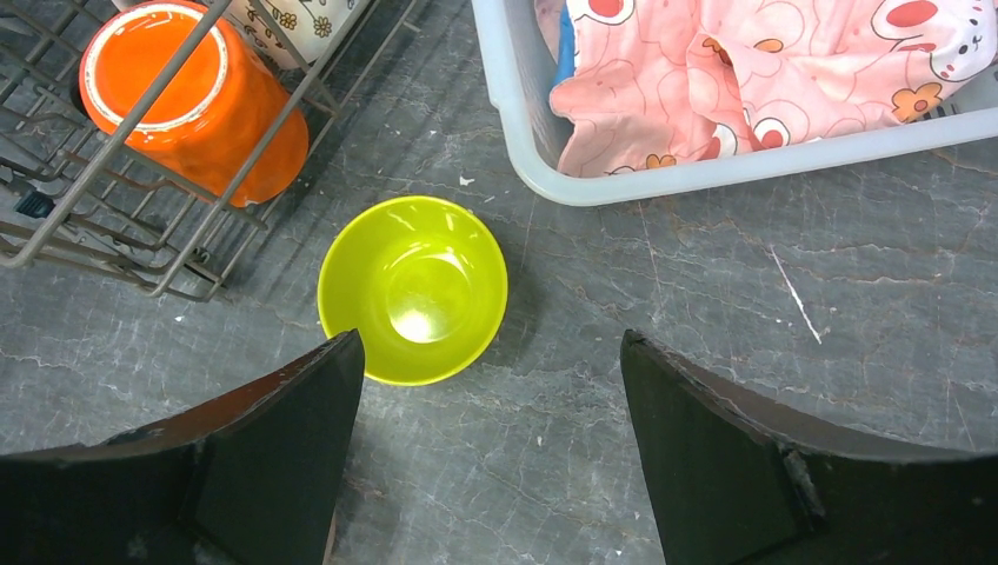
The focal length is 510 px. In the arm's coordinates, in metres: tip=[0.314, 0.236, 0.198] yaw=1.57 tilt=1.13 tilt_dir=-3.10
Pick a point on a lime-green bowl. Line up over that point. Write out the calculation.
Lime-green bowl: at (413, 285)
Where the gripper would land: (519, 378)
Error right in the picture ≈ -0.070 m
Error up in the picture ≈ 0.061 m
Picture right, in the arm's axes = (cos(yaw), sin(yaw)) = (cos(1.57), sin(1.57)) = (0.001, 1.000)
Picture up, in the arm's axes = (-sin(yaw), cos(yaw)) = (-1.000, 0.001)
Move = error right × picture right + error up × picture up = -0.070 × (0.001, 1.000) + 0.061 × (-1.000, 0.001) = (-0.061, -0.070) m
New position = tip + move = (0.314, 0.236) + (-0.061, -0.070) = (0.253, 0.166) m
Length of the move = √((-0.061)² + (-0.070)²) = 0.093 m
Lined up before moving (within 0.02 m)? 0.093 ≥ 0.02, so no
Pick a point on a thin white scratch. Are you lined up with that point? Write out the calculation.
Thin white scratch: at (798, 300)
Where the gripper would land: (519, 378)
Error right in the picture ≈ 0.179 m
Error up in the picture ≈ 0.047 m
Picture right, in the arm's axes = (cos(yaw), sin(yaw)) = (cos(1.57), sin(1.57)) = (0.001, 1.000)
Picture up, in the arm's axes = (-sin(yaw), cos(yaw)) = (-1.000, 0.001)
Move = error right × picture right + error up × picture up = 0.179 × (0.001, 1.000) + 0.047 × (-1.000, 0.001) = (-0.047, 0.179) m
New position = tip + move = (0.314, 0.236) + (-0.047, 0.179) = (0.267, 0.415) m
Length of the move = √((-0.047)² + 0.179²) = 0.185 m
Lined up (within 0.02 m)? 0.185 ≥ 0.02, so no
